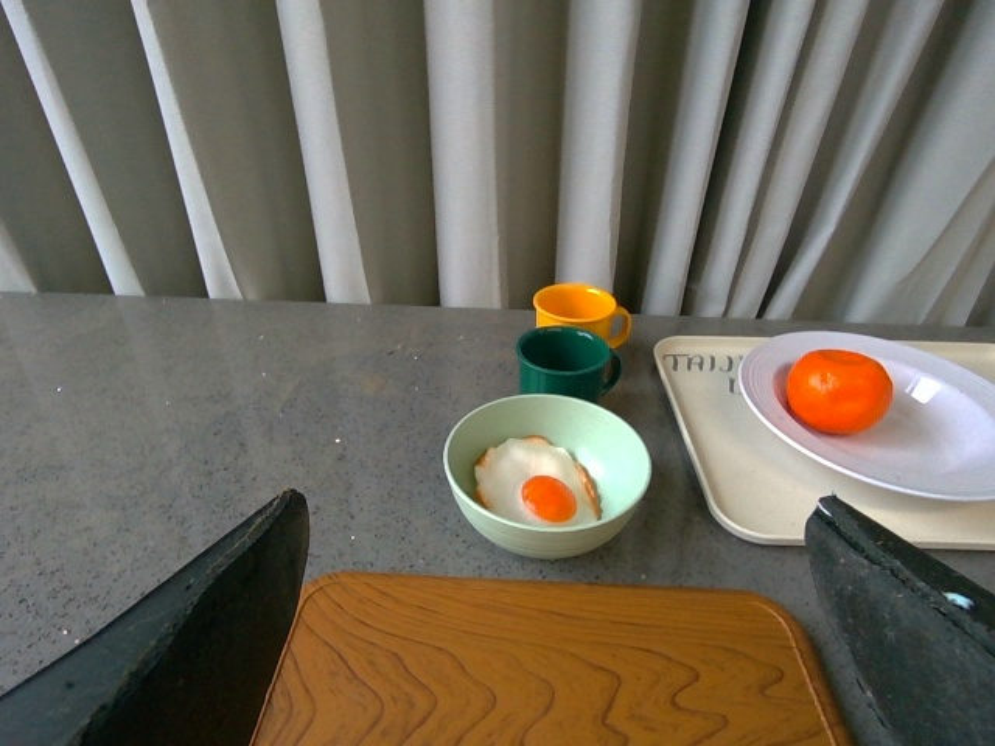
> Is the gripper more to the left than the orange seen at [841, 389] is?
yes
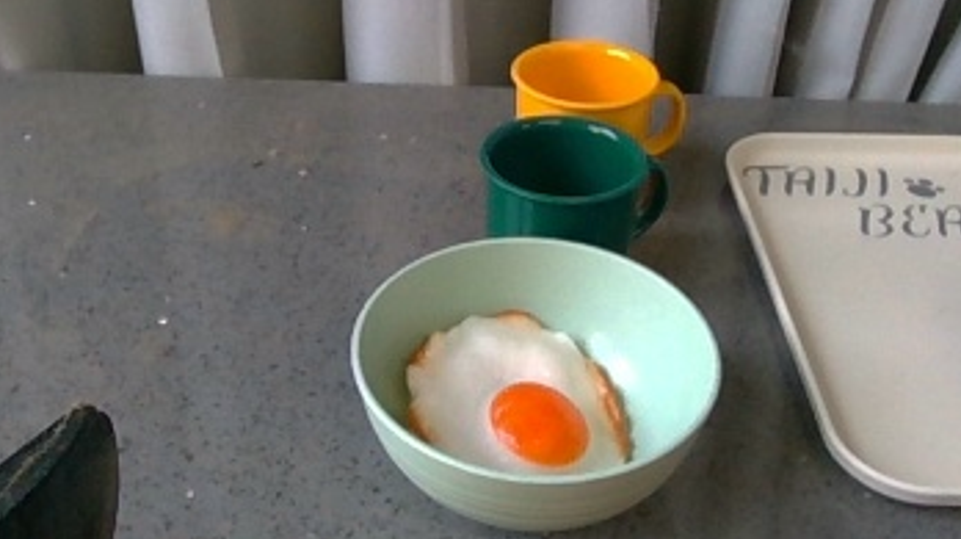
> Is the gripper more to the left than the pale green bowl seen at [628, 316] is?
yes
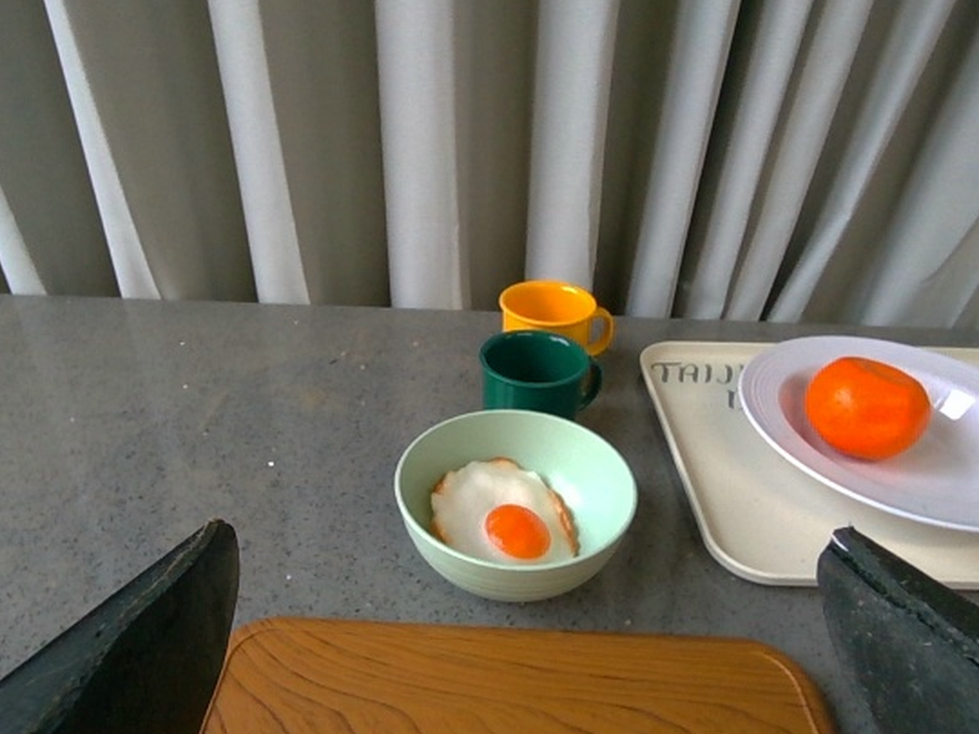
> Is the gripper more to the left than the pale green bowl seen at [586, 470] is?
yes
